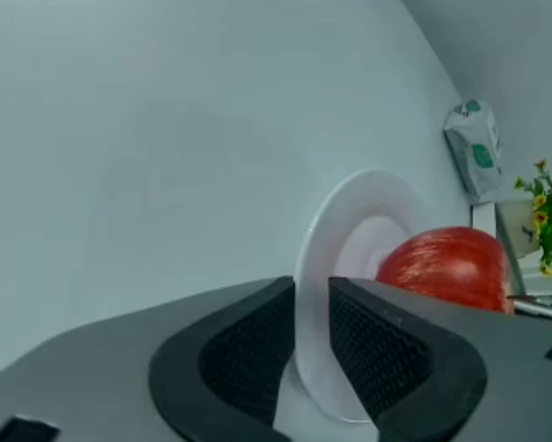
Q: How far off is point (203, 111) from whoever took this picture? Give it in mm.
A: The camera is 99mm from point (203, 111).
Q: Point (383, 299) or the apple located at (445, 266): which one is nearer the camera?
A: The nearer one is point (383, 299).
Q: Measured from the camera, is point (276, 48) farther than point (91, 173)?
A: yes
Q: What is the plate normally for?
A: Serving food
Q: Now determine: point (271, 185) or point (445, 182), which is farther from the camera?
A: The more distant is point (445, 182).
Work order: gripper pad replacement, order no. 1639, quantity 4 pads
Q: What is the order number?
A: 1639
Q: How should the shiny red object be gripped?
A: Gently, without squeezing hard
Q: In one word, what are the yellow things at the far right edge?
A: Flowers
